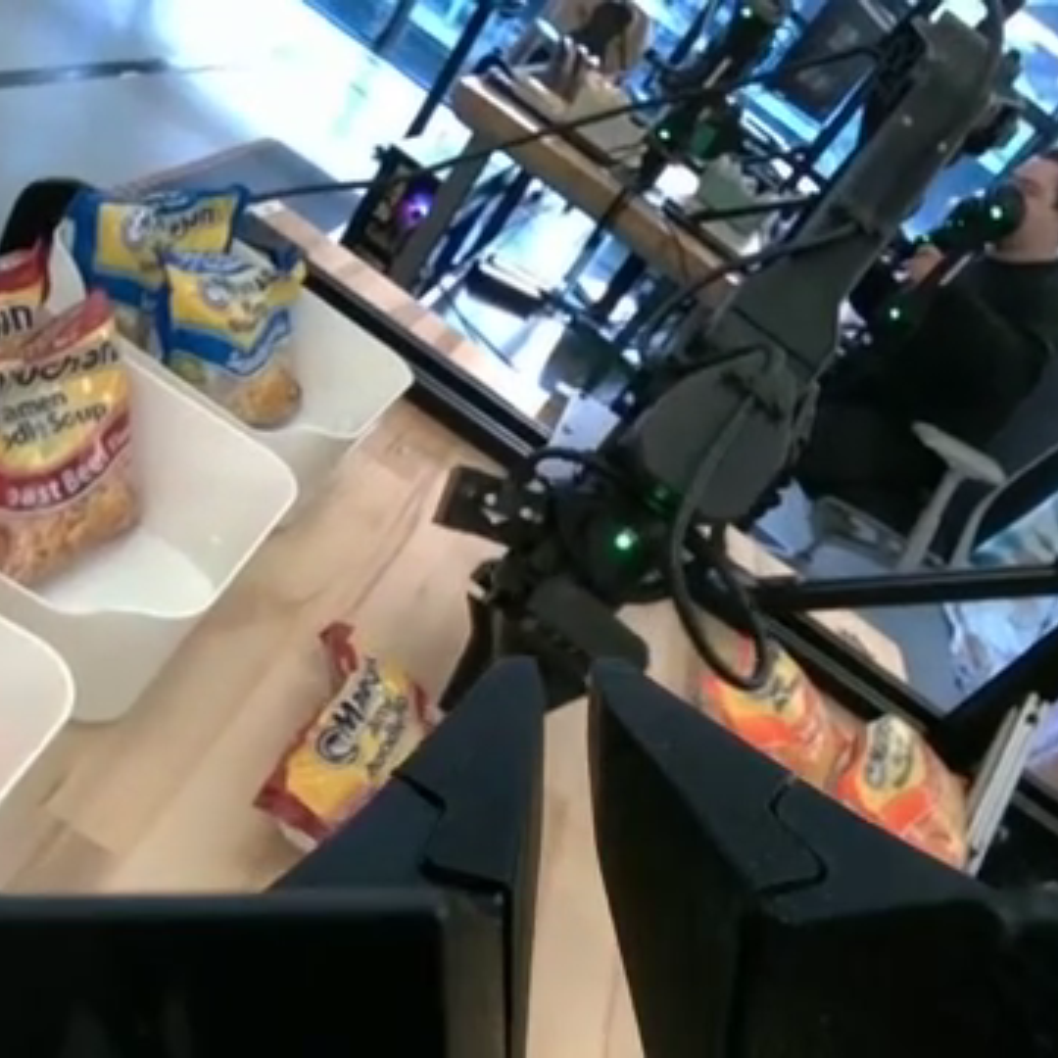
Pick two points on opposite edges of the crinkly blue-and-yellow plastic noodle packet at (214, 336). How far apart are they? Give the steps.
Physical span ≈ 7.8 cm
Edge pixels: (159, 335), (288, 338)
Apparent span = √((288 − 159)² + (338 − 335)²) = 129 px
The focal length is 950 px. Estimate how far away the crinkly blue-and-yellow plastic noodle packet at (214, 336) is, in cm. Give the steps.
Depth = focal length × physical span ÷ apparent span = 950 × 7.8 ÷ 129 = 57.4 cm
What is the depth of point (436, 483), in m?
0.723
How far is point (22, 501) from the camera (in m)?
0.396
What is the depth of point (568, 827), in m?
0.534
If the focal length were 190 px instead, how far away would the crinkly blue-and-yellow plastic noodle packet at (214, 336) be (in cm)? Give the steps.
Depth = focal length × physical span ÷ apparent span = 190 × 7.8 ÷ 129 = 11.5 cm
